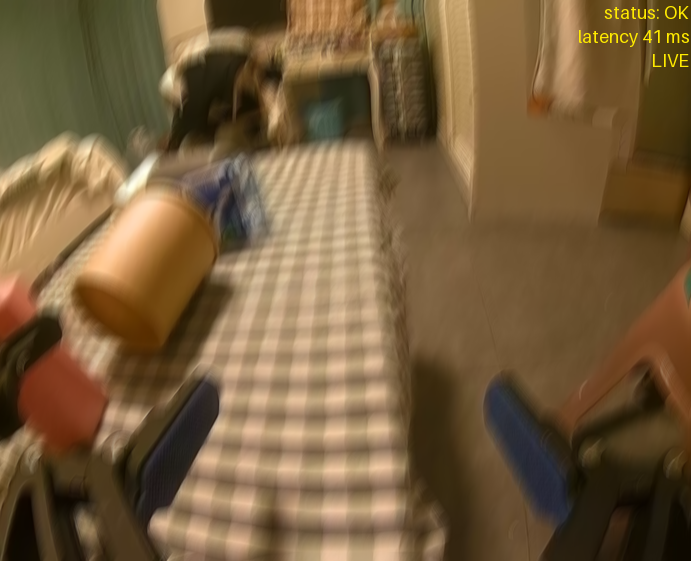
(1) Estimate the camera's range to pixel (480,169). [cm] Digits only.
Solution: 116.7
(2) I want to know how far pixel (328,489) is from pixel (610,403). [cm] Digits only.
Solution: 77.3
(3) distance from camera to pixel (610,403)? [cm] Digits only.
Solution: 56.3
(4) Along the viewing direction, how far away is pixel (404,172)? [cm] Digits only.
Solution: 177.6
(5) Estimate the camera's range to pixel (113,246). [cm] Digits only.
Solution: 17.1
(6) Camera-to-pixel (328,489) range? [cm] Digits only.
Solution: 12.2
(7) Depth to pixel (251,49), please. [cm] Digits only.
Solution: 147.5
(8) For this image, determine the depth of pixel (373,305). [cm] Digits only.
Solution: 20.8
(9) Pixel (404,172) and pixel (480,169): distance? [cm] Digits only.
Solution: 65.9
